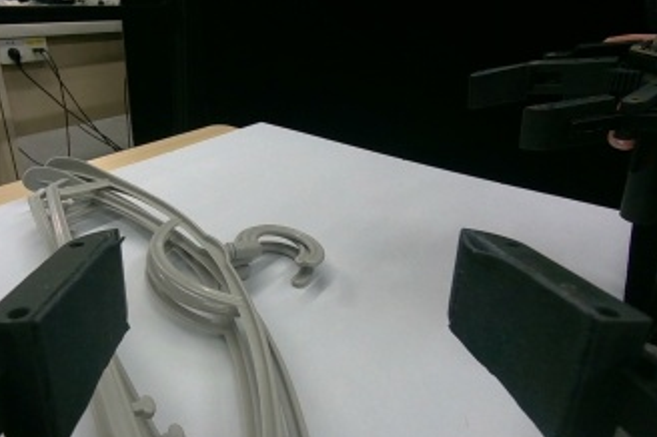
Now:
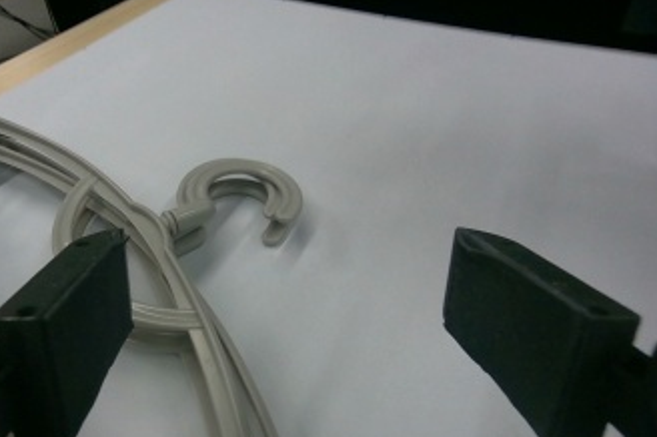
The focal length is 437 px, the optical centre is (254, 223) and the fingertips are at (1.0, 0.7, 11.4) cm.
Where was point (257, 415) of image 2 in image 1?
[284, 384]
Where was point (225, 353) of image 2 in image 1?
[264, 331]
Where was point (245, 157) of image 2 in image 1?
[285, 225]
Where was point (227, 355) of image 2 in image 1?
[265, 333]
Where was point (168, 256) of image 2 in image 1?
[228, 265]
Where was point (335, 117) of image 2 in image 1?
[356, 216]
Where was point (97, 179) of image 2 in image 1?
[180, 220]
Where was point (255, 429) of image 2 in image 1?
[282, 396]
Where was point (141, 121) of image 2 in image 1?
[210, 198]
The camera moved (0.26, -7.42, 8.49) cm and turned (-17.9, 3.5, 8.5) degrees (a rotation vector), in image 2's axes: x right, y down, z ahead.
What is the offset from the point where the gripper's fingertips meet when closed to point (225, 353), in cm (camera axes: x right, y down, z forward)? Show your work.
Same point in image 1: (264, 331)
Lens distortion: small
Without the rotation = (264, 331) rotated by (17.9, -3.5, -8.5) degrees = (243, 192)
Shift in y = 192 − 353 = -161 px
Pixels from centre = 192 − 223 = -31 px
Depth = (focal length × move down − pixels from centre × move ahead) / shift = (437 × (-7.42) − (-31) × 8.49) / (-161) = (-3242.54 − (-263.19)) / (-161) = -2979.35 / (-161) = 18.5 cm
Right of the camera = (x − centre x) × depth / focal length = (225 − 254) × 18.5 / 437 = -1.2 cm
Down from the camera = (y − centre y) × depth / focal length = (353 − 223) × 18.5 / 437 = 5.5 cm
Offset = (right, down, depth) − fingertips = (-1.2, 5.5, 18.5) − (1.0, 0.7, 11.4) = (-2.2, 4.8, 7.1) cm
Is that point where the fingertips would close? no
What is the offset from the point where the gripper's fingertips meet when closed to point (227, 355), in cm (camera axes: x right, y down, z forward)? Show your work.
Same point in image 1: (265, 333)
Lens distortion: small
Without the rotation = (265, 333) rotated by (17.9, -3.5, -8.5) degrees = (244, 194)
Shift in y = 194 − 355 = -161 px
Pixels from centre = 194 − 223 = -29 px
Depth = (focal length × move down − pixels from centre × move ahead) / shift = (437 × (-7.42) − (-29) × 8.49) / (-161) = (-3242.54 − (-246.21)) / (-161) = -2996.33 / (-161) = 18.6 cm
Right of the camera = (x − centre x) × depth / focal length = (227 − 254) × 18.6 / 437 = -1.1 cm
Down from the camera = (y − centre y) × depth / focal length = (355 − 223) × 18.6 / 437 = 5.6 cm
Offset = (right, down, depth) − fingertips = (-1.1, 5.6, 18.6) − (1.0, 0.7, 11.4) = (-2.1, 4.9, 7.2) cm
Is that point where the fingertips would close? no
